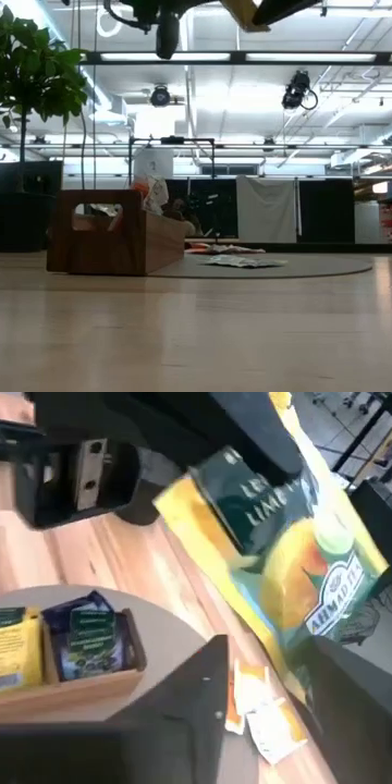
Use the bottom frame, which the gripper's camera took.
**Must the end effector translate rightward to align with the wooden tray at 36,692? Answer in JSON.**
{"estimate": false}

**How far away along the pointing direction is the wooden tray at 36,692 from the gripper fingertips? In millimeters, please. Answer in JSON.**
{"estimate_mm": 160}

